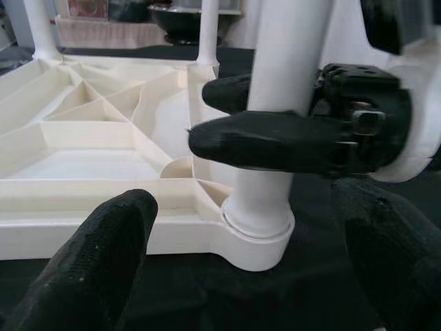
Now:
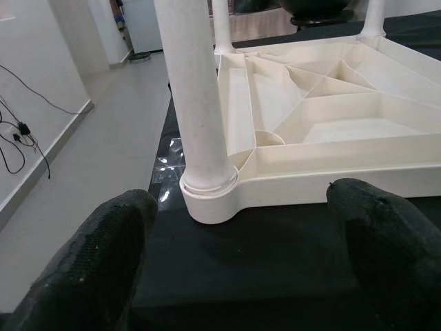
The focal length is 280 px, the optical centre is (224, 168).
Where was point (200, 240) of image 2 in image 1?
out of view
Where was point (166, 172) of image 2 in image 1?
out of view
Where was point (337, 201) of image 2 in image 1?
on the gripper
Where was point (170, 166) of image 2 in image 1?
out of view
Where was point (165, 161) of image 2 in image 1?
out of view
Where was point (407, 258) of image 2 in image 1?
on the gripper
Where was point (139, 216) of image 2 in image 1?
on the gripper
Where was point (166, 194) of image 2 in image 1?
out of view
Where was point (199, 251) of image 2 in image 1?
out of view
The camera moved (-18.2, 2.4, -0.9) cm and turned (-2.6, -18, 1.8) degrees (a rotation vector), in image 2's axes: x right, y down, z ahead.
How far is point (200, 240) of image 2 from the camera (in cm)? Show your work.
In image 1: out of view, so can't triangulate
Estimated depth ≈ 22.1 cm
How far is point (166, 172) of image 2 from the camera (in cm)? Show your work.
In image 1: out of view, so can't triangulate
Estimated depth ≈ 30.7 cm
